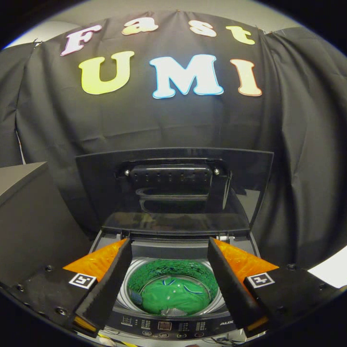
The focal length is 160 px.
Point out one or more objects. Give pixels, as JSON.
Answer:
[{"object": "small top-loading washing machine", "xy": [169, 325]}, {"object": "grey box-like cabinet", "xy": [5, 211]}, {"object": "green garment", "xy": [176, 296]}]

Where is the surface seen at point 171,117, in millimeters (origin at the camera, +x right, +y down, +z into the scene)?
(-8, -327, 756)

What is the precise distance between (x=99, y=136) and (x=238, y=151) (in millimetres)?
757

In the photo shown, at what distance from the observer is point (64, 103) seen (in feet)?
2.16

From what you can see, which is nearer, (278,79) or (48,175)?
(48,175)

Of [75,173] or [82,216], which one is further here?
[82,216]

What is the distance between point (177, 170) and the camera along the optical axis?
256 mm

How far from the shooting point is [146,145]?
0.81m

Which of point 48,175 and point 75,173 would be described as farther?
point 75,173

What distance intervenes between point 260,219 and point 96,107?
130.5 centimetres

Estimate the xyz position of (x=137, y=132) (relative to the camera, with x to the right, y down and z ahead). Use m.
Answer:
(-0.182, -0.243, 0.780)

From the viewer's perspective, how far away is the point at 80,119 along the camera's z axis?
72.2cm

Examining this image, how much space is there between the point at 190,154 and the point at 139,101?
2.134 ft

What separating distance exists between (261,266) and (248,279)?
0.03 meters

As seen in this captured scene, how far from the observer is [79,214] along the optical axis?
3.083ft

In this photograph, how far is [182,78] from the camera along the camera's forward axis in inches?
26.54

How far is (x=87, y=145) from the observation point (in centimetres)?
78.1

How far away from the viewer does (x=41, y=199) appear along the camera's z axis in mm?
232
